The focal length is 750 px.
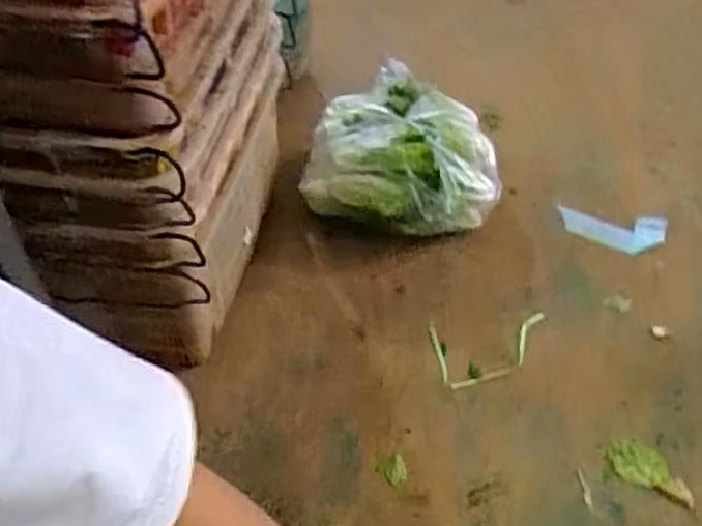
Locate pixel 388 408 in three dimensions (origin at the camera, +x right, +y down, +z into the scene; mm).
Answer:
(76, 282, 1461)

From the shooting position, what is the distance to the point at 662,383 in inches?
59.98

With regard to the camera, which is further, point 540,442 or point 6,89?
point 540,442

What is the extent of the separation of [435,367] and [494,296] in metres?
0.239

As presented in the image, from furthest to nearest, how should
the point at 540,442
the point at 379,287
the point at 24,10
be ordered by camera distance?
the point at 379,287
the point at 540,442
the point at 24,10

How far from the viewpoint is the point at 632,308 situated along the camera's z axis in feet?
5.329

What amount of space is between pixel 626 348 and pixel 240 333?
856 millimetres

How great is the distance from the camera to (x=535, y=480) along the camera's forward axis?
1405 mm

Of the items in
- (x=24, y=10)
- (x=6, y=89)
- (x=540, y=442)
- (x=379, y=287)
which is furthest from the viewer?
(x=379, y=287)

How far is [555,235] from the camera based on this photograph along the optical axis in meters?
1.690

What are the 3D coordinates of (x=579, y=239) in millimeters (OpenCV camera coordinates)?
(520, -52, 1682)

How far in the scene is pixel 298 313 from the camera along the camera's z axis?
5.368 ft

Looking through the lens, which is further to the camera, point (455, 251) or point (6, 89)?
point (455, 251)

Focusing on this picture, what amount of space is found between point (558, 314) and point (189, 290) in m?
0.808

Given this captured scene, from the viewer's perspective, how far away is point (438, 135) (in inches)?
64.88

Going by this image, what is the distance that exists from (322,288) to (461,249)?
321mm

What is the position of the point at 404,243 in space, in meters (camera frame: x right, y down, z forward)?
(0.119, -0.042, 1.647)

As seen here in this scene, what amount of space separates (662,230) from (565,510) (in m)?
0.708

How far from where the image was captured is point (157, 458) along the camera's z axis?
1.144 ft

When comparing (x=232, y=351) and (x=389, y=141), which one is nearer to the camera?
(x=389, y=141)

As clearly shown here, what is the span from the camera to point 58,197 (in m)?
1.152

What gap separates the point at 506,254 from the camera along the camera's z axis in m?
1.681

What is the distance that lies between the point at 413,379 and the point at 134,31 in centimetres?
84.8
